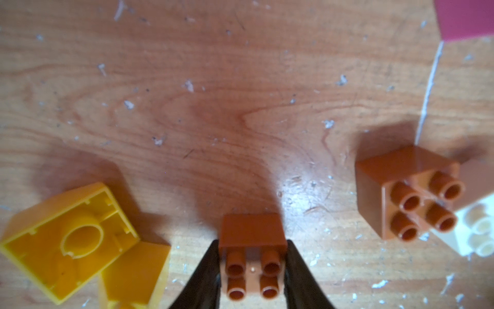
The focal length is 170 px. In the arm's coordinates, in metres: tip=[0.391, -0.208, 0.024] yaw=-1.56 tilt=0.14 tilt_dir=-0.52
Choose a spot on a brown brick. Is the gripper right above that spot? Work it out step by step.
Brown brick: pixel (250, 230)
Spot straight below the gripper: (249, 247)
Gap right in the image ≈ 0.000 m
Gap up in the image ≈ 0.016 m
Image right, in the arm's axes = (cos(yaw), sin(yaw)) = (cos(-1.56), sin(-1.56)) = (0.011, -1.000)
Image up, in the arm's axes = (-sin(yaw), cos(yaw)) = (1.000, 0.011)
Move = gap right × image right + gap up × image up = 0.000 × (0.011, -1.000) + 0.016 × (1.000, 0.011) = (0.016, 0.000) m
Target = tip + move = (0.391, -0.208) + (0.016, 0.000) = (0.407, -0.208) m
Distance to move = √(0.016² + 0.000²) = 0.016 m
Lined up (within 0.02 m)? 0.016 < 0.02, so yes
